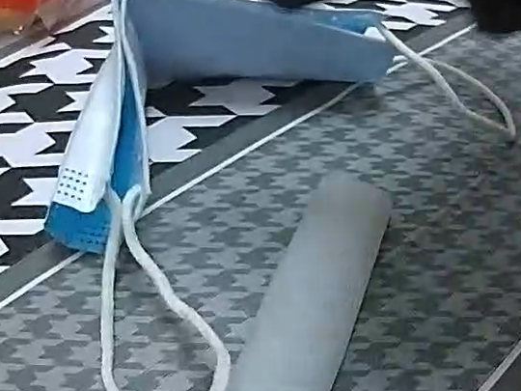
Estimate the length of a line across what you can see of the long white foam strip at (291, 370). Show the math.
Physical size ≈ 2.2 cm
Opposite edges: (243, 349), (331, 388)
Size in pixels = √((331 − 243)² + (388 − 349)²) = 96 px
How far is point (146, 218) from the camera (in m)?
0.172
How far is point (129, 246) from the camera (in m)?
0.159
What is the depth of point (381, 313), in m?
0.150
